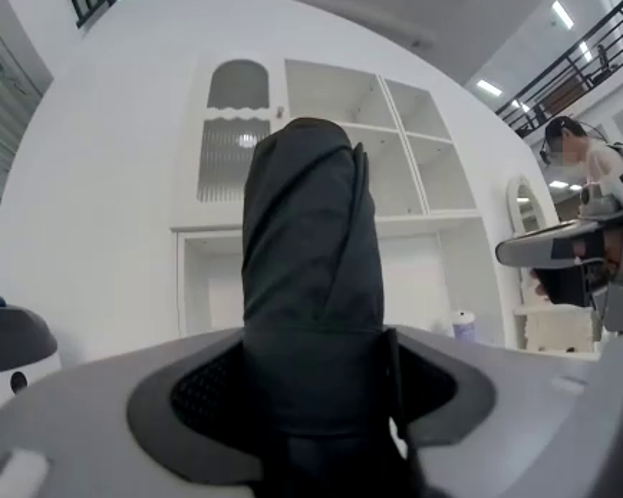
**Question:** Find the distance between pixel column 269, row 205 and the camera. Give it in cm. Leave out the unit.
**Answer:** 9.6

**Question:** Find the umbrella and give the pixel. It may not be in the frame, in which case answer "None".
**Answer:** column 309, row 269

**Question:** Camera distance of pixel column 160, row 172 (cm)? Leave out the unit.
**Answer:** 68.9

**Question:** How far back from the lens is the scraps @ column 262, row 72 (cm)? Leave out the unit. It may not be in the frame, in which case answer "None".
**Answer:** None

